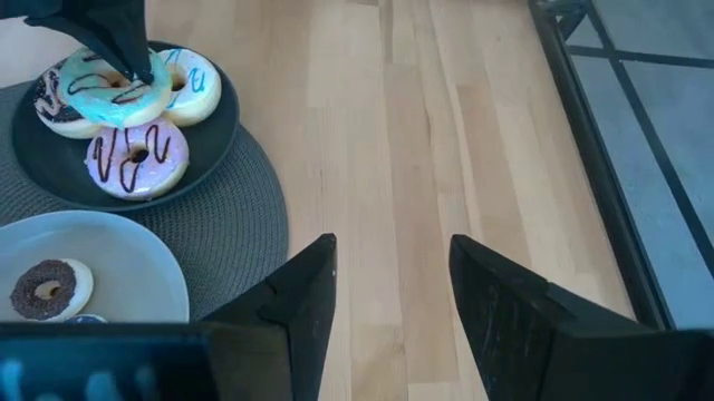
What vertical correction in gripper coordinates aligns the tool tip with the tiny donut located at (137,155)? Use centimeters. 2.2 centimeters down
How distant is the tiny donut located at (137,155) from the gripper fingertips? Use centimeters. 30.9 centimeters
